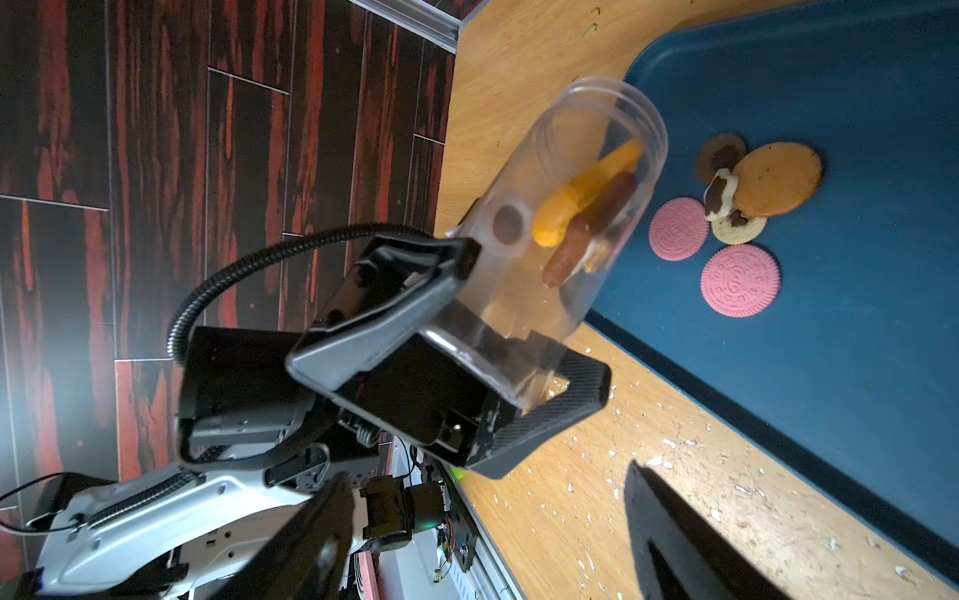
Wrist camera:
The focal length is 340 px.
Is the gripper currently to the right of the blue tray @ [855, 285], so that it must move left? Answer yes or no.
No
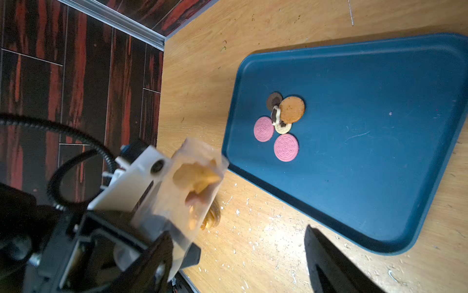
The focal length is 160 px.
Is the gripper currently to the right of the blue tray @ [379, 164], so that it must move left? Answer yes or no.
No
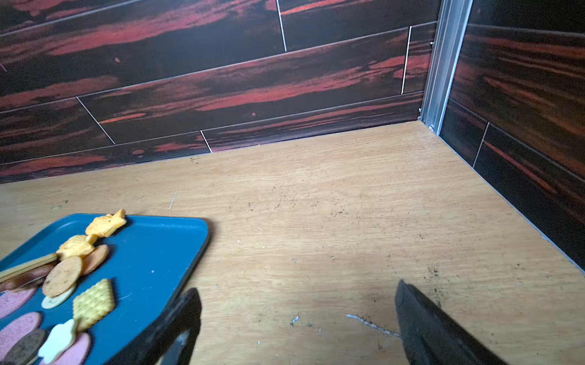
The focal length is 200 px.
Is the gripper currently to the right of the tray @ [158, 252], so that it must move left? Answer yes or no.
Yes
